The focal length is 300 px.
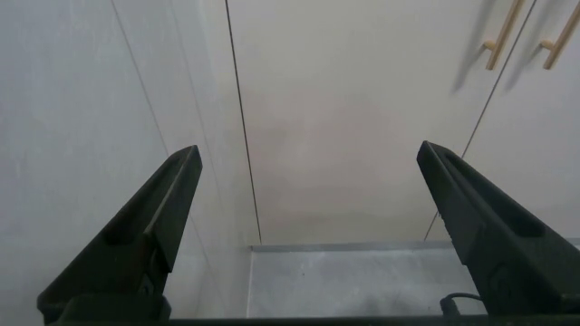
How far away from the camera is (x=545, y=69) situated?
1.415ft

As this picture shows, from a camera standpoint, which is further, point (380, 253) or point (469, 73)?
point (380, 253)

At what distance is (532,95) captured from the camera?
0.458m

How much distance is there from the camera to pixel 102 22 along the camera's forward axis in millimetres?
176

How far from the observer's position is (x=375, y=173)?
564mm

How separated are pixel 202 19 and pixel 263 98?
13.5 centimetres

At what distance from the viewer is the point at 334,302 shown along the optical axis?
0.724 meters

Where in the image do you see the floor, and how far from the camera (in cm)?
[363, 281], 75.6 cm

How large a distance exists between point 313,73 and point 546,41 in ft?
1.061

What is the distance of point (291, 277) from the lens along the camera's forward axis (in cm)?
76.5

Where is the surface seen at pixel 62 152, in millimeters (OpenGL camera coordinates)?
(-119, 8, -153)

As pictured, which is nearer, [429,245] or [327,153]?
[327,153]

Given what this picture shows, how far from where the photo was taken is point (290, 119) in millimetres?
475

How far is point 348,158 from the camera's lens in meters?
0.537

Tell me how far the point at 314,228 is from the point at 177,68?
496mm

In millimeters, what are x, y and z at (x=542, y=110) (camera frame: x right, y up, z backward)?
(412, 93, -476)

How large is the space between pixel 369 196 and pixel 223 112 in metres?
0.340

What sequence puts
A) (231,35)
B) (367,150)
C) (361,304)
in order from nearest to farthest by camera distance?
(231,35), (367,150), (361,304)
